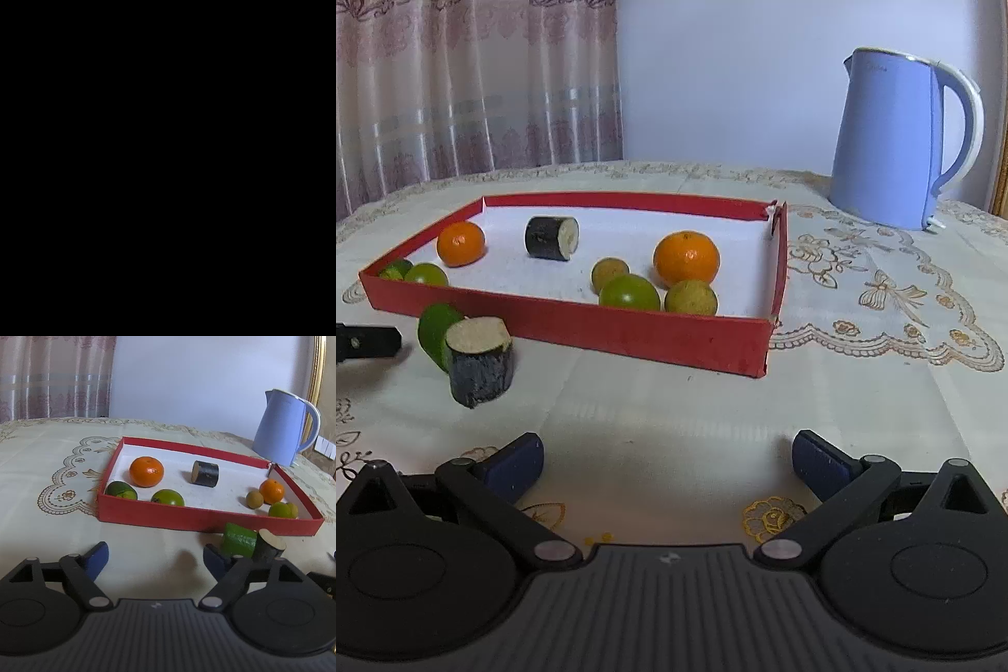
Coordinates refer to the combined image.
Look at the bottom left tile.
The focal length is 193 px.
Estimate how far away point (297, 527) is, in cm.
20.3
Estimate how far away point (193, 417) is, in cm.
110.2
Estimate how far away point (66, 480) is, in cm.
24.5
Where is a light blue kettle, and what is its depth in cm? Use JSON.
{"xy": [280, 429], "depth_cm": 46.2}
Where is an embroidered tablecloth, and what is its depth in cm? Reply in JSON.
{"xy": [19, 491], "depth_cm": 20.7}
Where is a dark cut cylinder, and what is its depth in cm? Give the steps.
Pixel: (206, 474)
Edges: (191, 471), (218, 477)
Size in the image = √((218 - 191)² + (477 - 471)²) = 28 px
Physical size ≈ 4.1 cm
Depth = focal length · physical size / size in the image = 193 · 4.1 / 28 = 28.3 cm
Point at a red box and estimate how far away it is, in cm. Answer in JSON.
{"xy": [187, 520], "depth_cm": 18.6}
